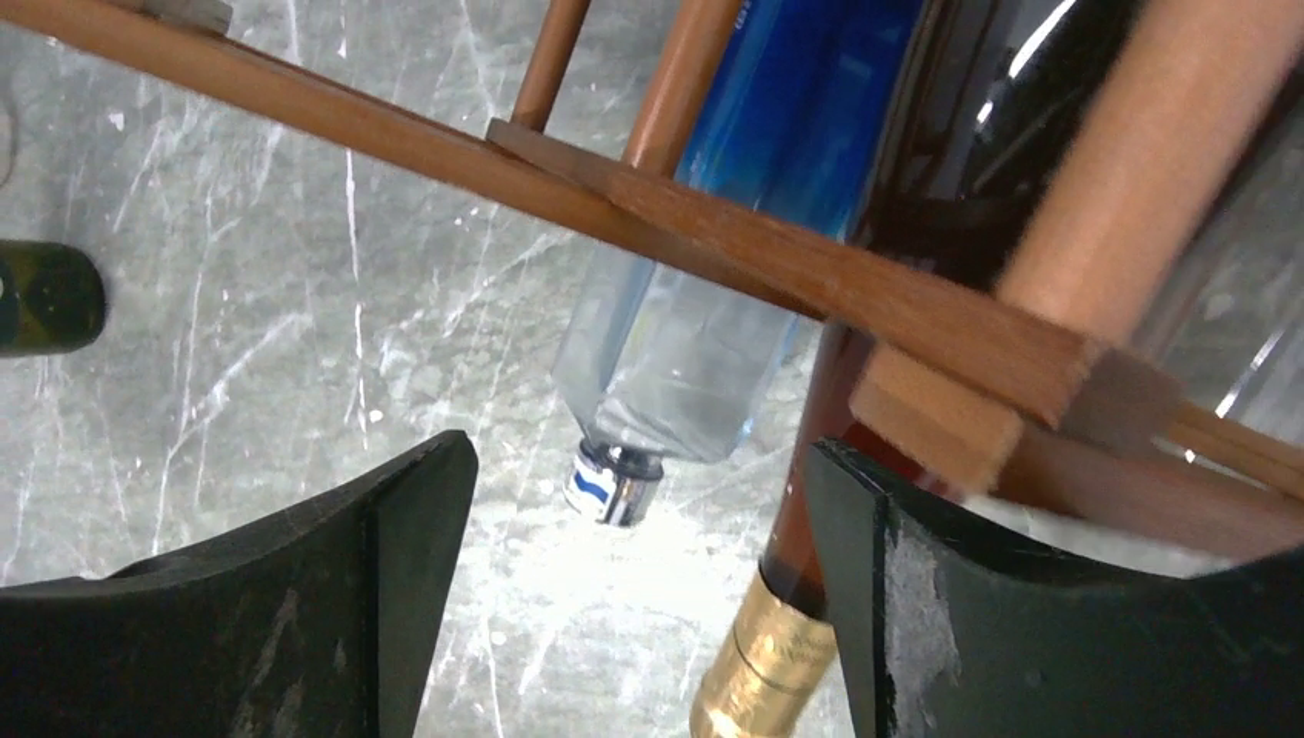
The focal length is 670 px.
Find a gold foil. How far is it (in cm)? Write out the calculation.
Location: (775, 654)
Edge pixels: (719, 651), (807, 696)
Span in the image = √((807 − 719)² + (696 − 651)²) = 99 px
Real span ≈ 2.6 cm
Distance from the camera = focal length × real span / span in the image = 670 × 2.6 / 99 = 17.6 cm
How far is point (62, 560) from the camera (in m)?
0.480
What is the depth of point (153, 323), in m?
0.424
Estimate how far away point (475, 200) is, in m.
0.340
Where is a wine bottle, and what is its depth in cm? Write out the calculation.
Location: (51, 285)
Edge pixels: (53, 243), (53, 352)
Span in the image = 352 − 243 = 109 px
Real span ≈ 6.9 cm
Distance from the camera = focal length × real span / span in the image = 670 × 6.9 / 109 = 42.4 cm
